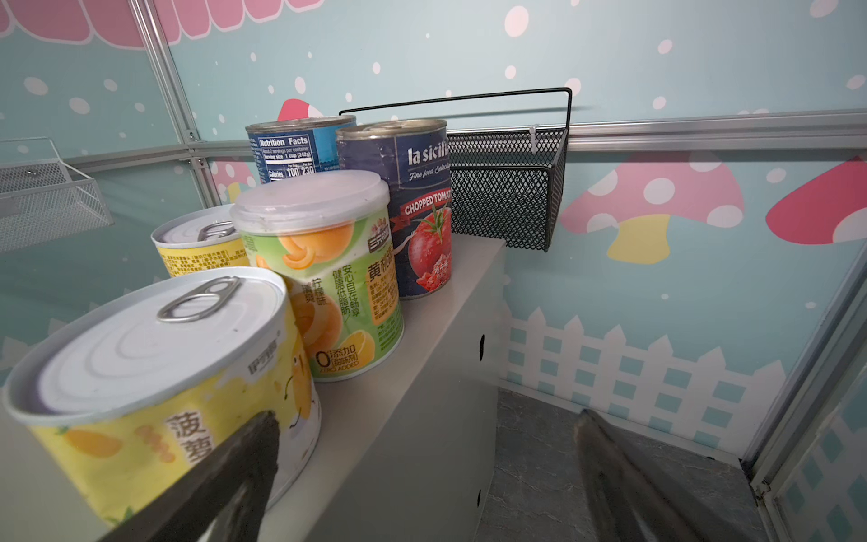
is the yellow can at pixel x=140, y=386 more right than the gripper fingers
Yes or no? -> no
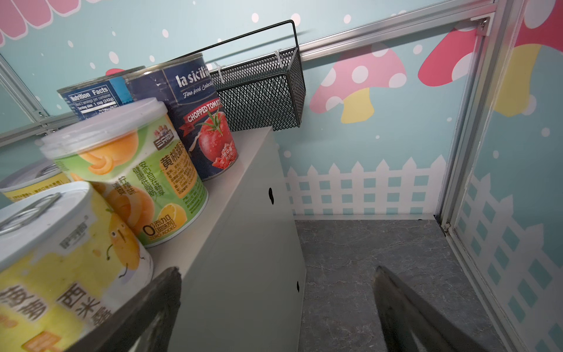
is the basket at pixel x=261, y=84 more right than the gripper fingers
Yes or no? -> no
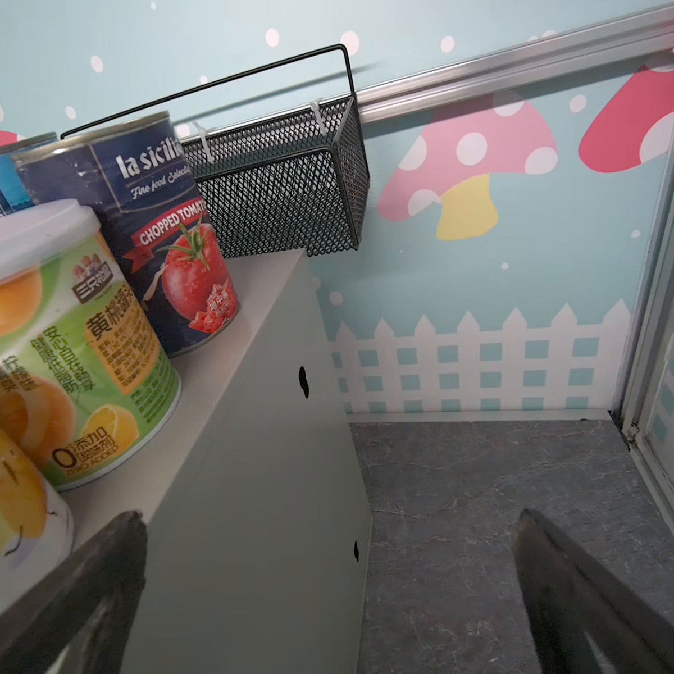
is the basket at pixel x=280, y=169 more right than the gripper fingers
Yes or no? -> no
